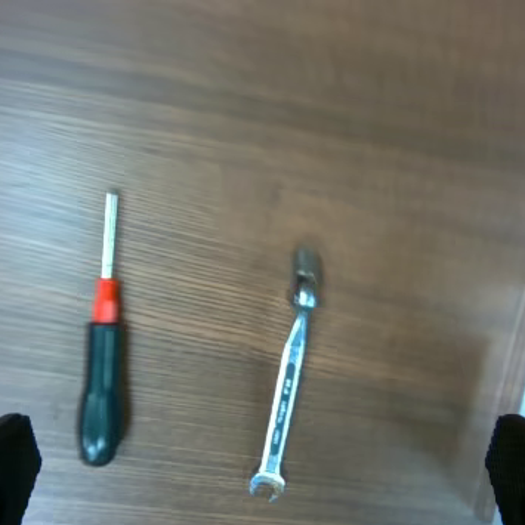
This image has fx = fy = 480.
Would the gripper have to move left or right to meet the red-handled screwdriver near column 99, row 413?
left

In a straight line, how far is the wrench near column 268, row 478 from the fingertips? No need to be exact.
0.20 m

How far does the TCP still need to travel forward to reach the level of the red-handled screwdriver? No need to be exact.
0.12 m

